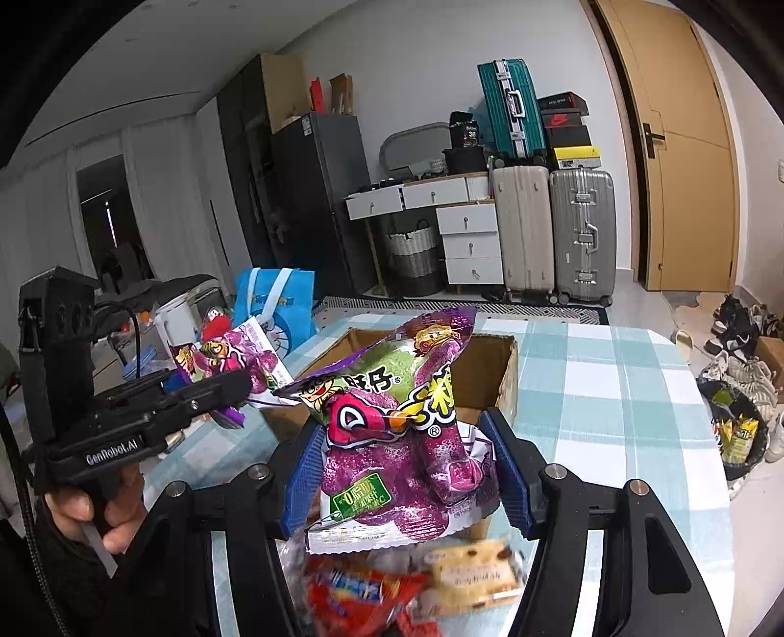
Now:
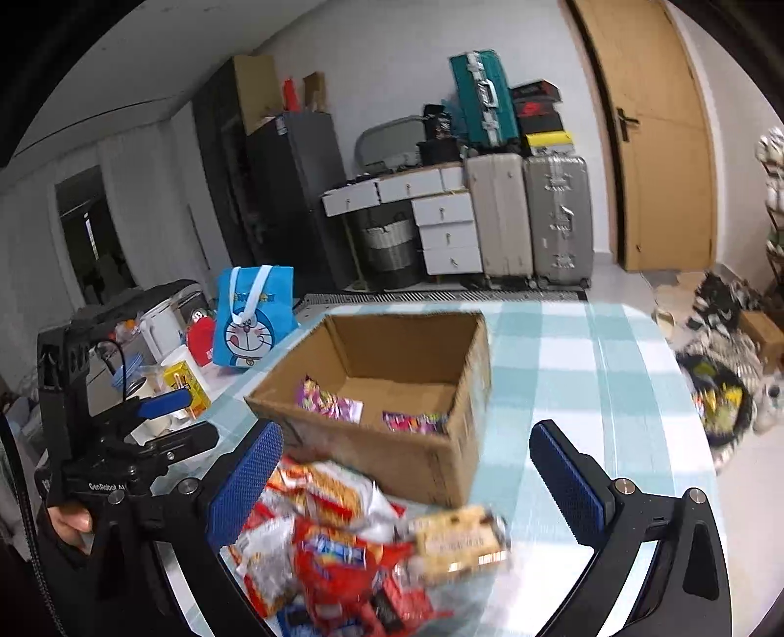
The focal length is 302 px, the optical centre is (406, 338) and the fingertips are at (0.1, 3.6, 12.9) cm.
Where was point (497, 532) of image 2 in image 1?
[514, 567]
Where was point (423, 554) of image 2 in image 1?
[438, 586]
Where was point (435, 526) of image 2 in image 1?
[451, 558]
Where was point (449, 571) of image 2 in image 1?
[462, 604]
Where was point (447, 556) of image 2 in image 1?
[462, 590]
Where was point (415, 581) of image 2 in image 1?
[427, 613]
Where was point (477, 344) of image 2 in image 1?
[509, 371]
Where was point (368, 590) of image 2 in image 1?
[383, 625]
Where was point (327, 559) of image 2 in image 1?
[342, 594]
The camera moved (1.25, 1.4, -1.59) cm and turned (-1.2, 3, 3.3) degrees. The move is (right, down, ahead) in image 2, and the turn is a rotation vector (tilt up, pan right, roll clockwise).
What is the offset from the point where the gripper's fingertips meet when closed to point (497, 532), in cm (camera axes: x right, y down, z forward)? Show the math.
In image 1: (514, 567)
Lens distortion: too large to triangulate
Estimated depth: about 20.6 cm
Right of the camera: about 7.6 cm
Down from the camera: about 16.2 cm
Offset = (right, down, depth) - fingertips = (7.6, 16.2, 20.6) - (0.1, 3.6, 12.9) = (7.5, 12.6, 7.7) cm
Between the fingers? no
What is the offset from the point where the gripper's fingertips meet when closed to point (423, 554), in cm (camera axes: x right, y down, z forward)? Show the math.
In image 1: (438, 586)
Lens distortion: too large to triangulate
Estimated depth: about 18.1 cm
Right of the camera: about 1.3 cm
Down from the camera: about 15.9 cm
Offset = (right, down, depth) - fingertips = (1.3, 15.9, 18.1) - (0.1, 3.6, 12.9) = (1.2, 12.3, 5.2) cm
Between the fingers? no
